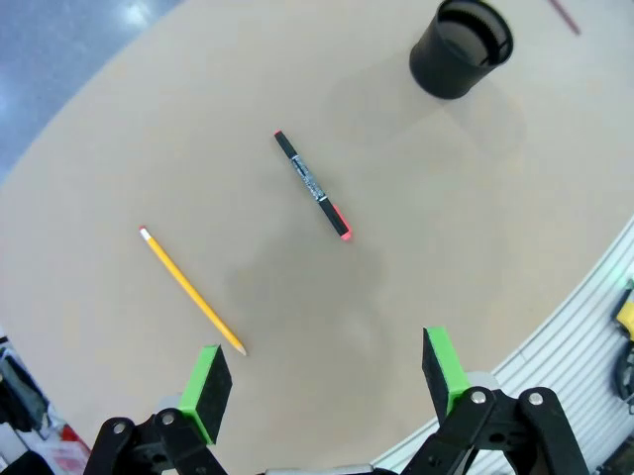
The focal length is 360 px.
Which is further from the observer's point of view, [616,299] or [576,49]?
[616,299]

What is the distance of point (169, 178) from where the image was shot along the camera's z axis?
36.9 cm

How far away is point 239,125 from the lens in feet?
1.21

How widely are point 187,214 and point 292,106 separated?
16.3cm

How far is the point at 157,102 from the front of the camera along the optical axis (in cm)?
36.2

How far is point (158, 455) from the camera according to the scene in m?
0.09

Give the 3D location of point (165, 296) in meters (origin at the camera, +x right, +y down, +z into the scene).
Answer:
(-0.173, 0.058, 0.376)

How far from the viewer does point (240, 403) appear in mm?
387

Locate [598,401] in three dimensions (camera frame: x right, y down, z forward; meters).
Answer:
(0.602, 0.338, 0.552)

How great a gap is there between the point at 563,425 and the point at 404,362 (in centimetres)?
33.0

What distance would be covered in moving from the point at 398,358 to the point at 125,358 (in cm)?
32.7

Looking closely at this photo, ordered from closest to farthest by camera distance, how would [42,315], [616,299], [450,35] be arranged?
1. [450,35]
2. [42,315]
3. [616,299]

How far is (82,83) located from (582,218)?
1.79m

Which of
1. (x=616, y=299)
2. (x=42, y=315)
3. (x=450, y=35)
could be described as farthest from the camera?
(x=616, y=299)

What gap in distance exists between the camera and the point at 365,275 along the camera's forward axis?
0.38m

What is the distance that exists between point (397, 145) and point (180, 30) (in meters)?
0.29

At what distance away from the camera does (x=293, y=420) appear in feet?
1.28

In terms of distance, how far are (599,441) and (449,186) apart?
75.9 centimetres

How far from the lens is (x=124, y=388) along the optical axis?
1.249 feet

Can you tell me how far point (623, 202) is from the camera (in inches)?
15.33

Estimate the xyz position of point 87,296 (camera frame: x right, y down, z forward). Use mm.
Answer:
(-283, 63, 372)

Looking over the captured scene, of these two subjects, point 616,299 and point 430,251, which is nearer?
point 430,251
